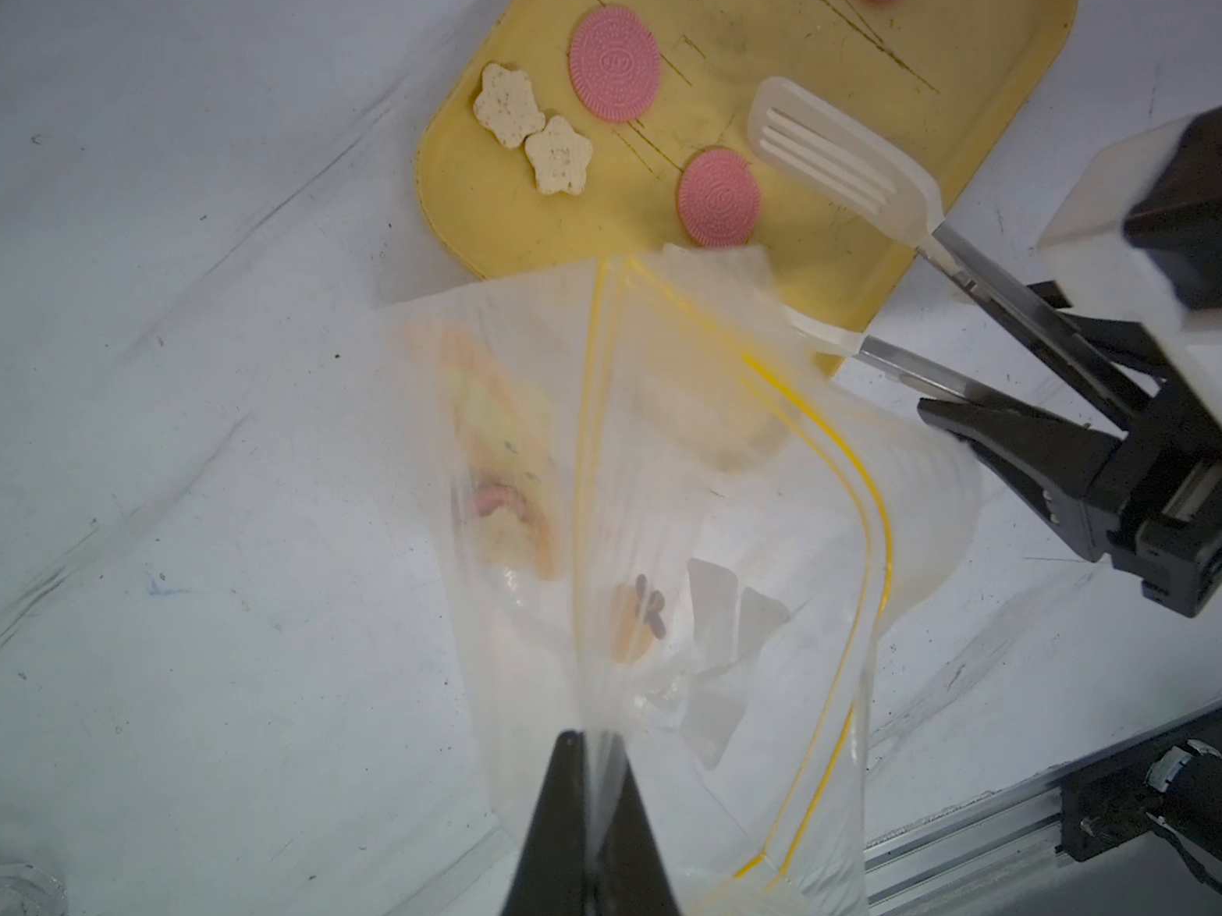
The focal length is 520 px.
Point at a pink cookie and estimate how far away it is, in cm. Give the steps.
Pixel: (613, 48)
Endpoints: (569, 63), (660, 63)
Apparent size = 660 - 569 = 91 px
Real size: about 4.2 cm
Distance from the camera = focal length * real size / apparent size = 520 * 4.2 / 91 = 24.0 cm
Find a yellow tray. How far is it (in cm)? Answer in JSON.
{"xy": [931, 64], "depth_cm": 27.0}
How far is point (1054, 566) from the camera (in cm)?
35.4
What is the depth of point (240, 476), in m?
0.235
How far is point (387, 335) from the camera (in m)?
0.237
